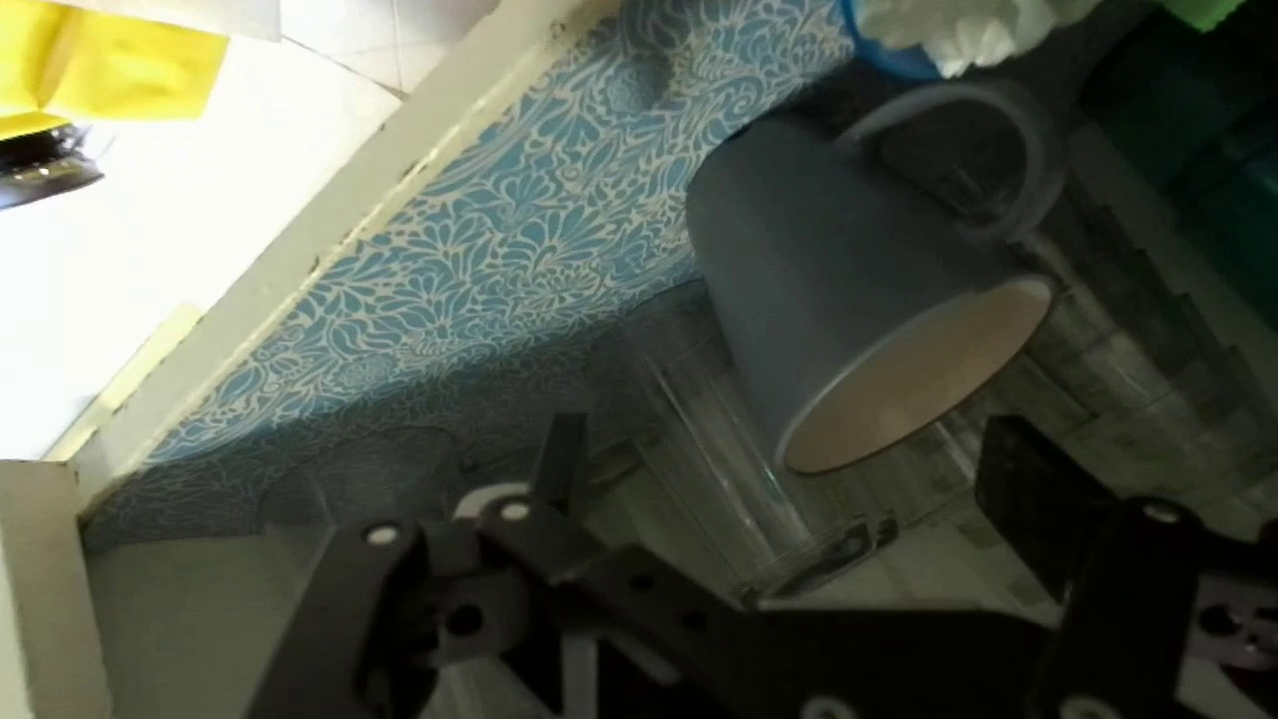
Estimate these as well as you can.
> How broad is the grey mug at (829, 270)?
Approx. 101 mm.
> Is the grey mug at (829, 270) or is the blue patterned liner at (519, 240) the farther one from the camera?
The blue patterned liner.
